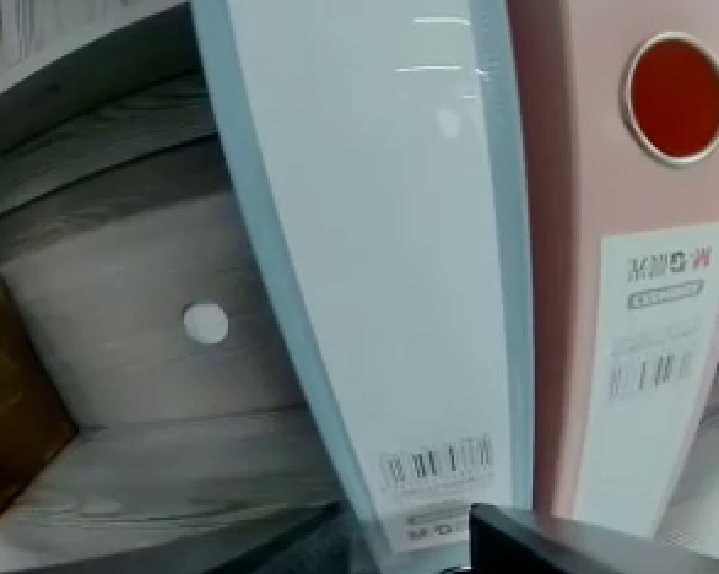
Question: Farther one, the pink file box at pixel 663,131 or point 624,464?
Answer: point 624,464

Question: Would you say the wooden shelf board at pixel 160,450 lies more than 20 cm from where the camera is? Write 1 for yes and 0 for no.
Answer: 1

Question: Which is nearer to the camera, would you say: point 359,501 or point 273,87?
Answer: point 273,87

